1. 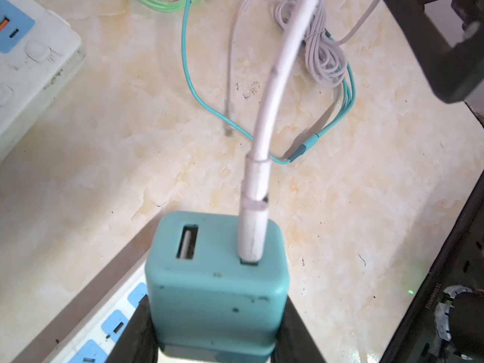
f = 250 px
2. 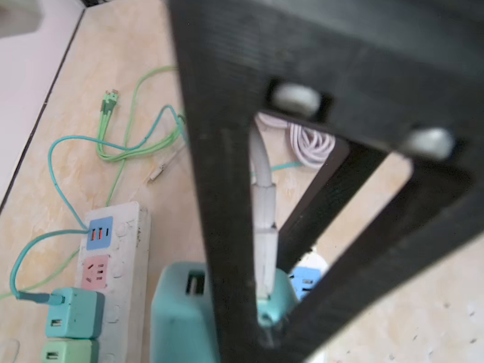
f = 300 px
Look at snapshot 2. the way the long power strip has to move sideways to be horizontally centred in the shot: right.
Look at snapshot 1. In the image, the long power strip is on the left.
